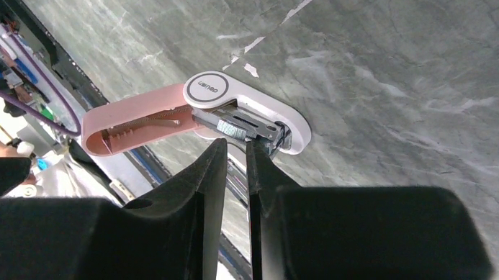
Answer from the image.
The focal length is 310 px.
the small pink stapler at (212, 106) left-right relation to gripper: Left.
